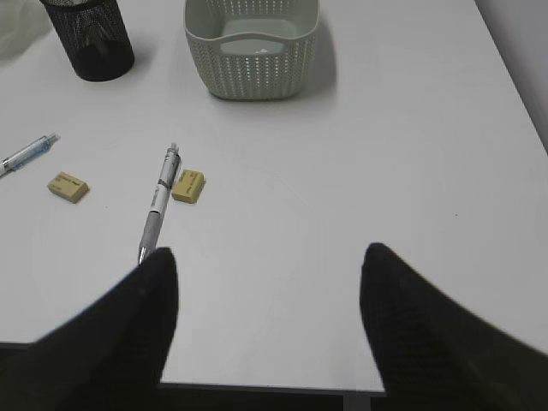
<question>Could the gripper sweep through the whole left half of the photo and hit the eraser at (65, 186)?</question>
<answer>Yes.</answer>
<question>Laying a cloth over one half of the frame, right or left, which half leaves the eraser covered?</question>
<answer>Left.</answer>
